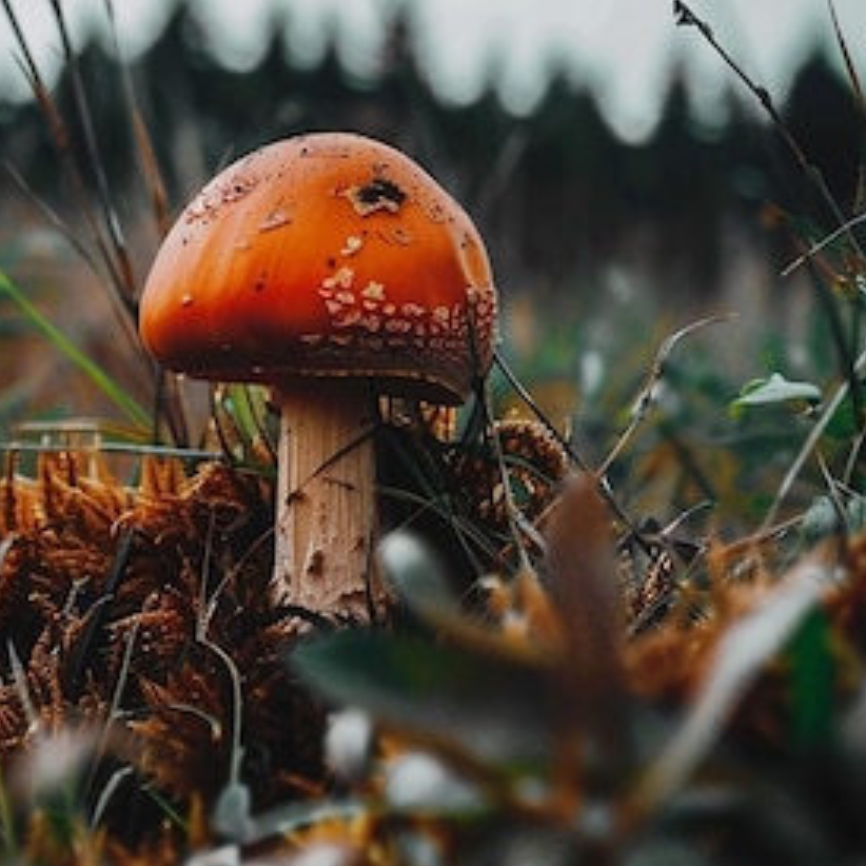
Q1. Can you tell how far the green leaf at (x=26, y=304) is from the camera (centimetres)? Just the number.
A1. 59.3

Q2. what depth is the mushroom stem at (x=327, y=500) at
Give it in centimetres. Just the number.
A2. 55.0

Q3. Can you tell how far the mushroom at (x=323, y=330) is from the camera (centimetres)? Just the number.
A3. 51.9

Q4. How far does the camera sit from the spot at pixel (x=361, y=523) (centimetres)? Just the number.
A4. 55.0

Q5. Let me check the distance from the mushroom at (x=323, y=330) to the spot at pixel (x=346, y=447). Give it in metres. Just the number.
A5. 0.038

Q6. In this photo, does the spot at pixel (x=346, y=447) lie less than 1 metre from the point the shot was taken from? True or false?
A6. true

